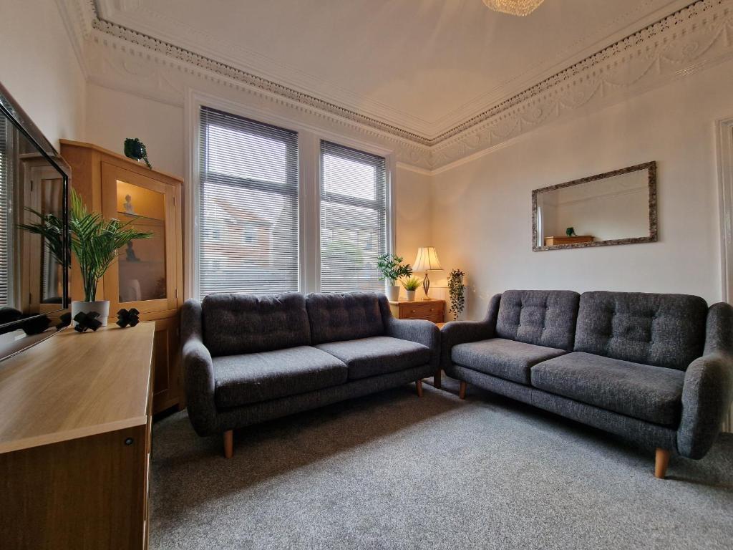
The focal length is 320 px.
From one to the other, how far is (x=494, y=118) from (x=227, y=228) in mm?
3106

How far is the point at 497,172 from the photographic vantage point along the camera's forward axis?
357 centimetres

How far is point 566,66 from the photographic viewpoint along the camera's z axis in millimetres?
2863

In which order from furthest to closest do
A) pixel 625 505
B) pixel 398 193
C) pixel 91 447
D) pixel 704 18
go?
pixel 398 193
pixel 704 18
pixel 625 505
pixel 91 447

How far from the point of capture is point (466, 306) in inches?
152

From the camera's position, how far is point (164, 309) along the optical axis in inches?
90.7

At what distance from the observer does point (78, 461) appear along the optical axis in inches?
24.3

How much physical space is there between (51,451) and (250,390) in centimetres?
126

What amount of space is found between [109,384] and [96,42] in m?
2.91

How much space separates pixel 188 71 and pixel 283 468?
321 cm

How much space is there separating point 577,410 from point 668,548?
0.75m

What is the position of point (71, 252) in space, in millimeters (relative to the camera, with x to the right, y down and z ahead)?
(-1640, -126, 1763)

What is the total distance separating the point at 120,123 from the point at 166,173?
2.20ft

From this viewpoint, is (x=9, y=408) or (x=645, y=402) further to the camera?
(x=645, y=402)

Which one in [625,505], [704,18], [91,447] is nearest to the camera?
[91,447]

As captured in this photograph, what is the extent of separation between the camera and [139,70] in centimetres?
257

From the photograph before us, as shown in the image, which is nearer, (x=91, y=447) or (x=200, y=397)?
(x=91, y=447)

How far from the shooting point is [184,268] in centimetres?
269

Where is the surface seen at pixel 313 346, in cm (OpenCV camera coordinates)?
(-44, 60, 264)

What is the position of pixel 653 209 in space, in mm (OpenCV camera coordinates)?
(2216, -505, 2441)

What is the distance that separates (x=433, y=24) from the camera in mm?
2457

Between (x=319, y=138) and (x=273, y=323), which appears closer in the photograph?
(x=273, y=323)

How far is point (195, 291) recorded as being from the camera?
279 cm
